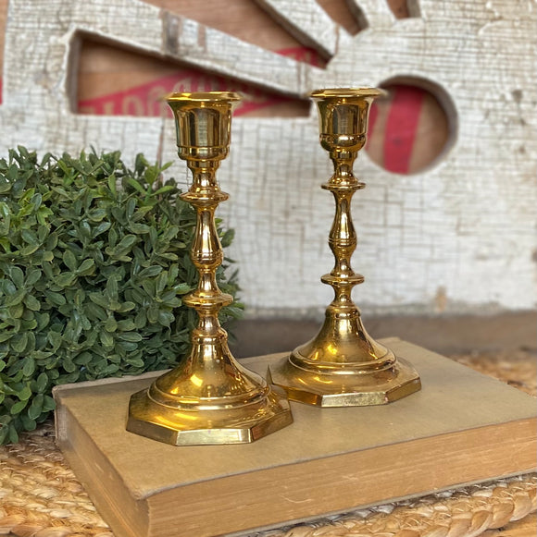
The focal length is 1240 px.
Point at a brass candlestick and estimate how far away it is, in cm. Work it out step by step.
Pixel: (210, 360)
Edges: (202, 94), (210, 441)
Size in pixels = sqrt((210 - 202)^2 + (441 - 94)^2) = 347 px
Real size: about 17.3 cm
Depth = focal length * real size / size in pixels = 1240 * 17.3 / 347 = 61.8 cm
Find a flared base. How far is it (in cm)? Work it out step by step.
Pixel: (208, 419)
Edges: (127, 422), (292, 417)
Size in pixels = sqrt((292 - 127)^2 + (422 - 417)^2) = 165 px
Real size: about 8.2 cm
Depth = focal length * real size / size in pixels = 1240 * 8.2 / 165 = 61.6 cm
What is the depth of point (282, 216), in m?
0.828
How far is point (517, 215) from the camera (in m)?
0.850
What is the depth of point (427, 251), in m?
0.848
